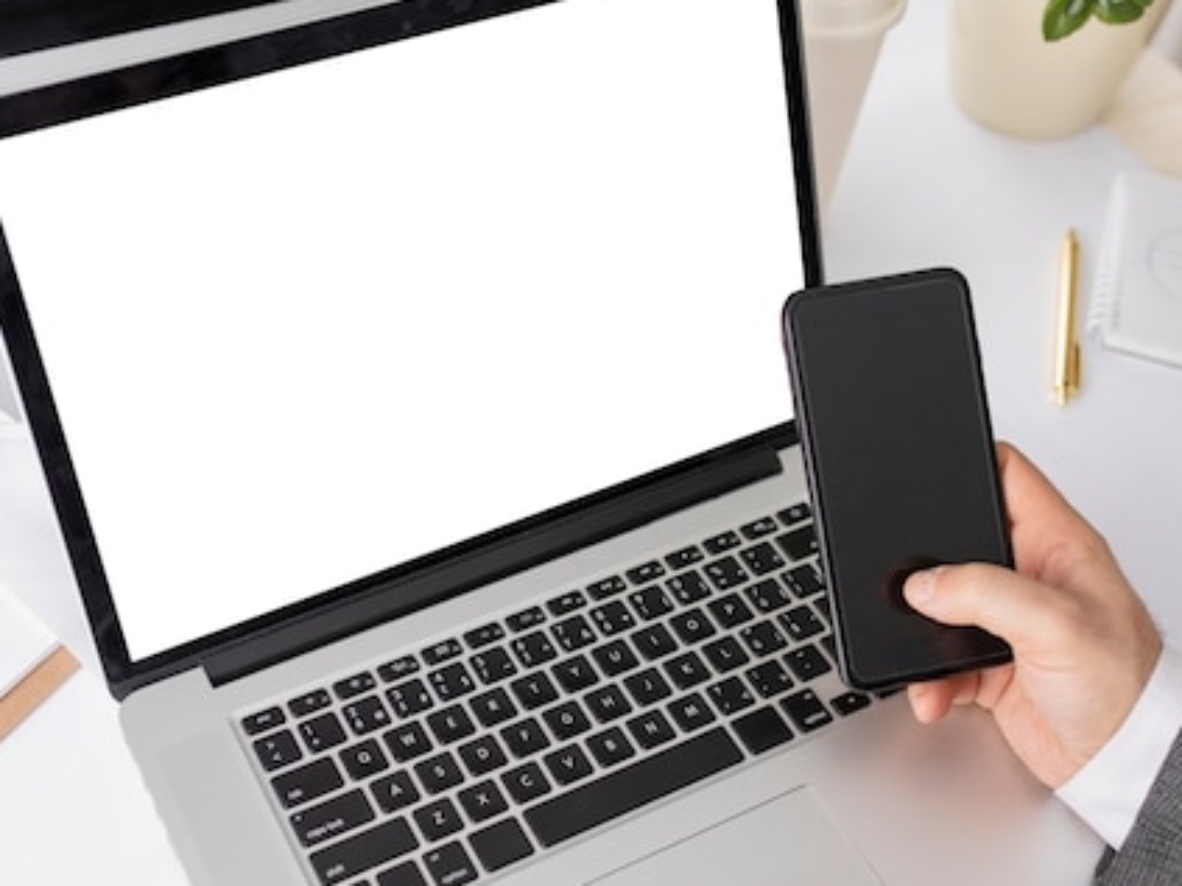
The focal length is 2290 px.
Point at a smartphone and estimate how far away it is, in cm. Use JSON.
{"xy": [895, 465], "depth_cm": 98.3}
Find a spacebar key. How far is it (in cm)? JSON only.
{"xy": [632, 786], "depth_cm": 97.8}
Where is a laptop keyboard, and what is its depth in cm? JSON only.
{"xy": [549, 719], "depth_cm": 99.3}
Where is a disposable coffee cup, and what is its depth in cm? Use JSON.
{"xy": [839, 32], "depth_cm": 113.0}
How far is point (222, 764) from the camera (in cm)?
97.8
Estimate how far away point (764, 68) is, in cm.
103.7
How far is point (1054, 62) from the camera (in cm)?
127.3
